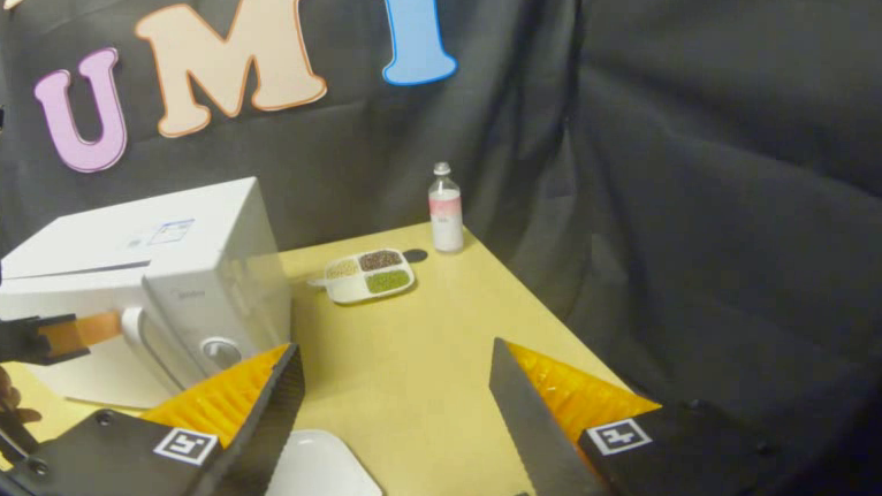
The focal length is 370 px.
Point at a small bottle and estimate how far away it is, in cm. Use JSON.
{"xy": [445, 207], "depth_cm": 66.3}
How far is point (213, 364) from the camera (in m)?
0.32
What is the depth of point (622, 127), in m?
0.66
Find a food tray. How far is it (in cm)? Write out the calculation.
Position in the image: (369, 274)
Edges: (323, 286), (411, 267)
Span in pixels = √((411 - 323)² + (286 - 267)²) = 90 px
Physical span ≈ 16.2 cm
Depth = focal length × physical span / span in pixels = 370 × 16.2 / 90 = 66.6 cm
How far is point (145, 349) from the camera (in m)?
0.27
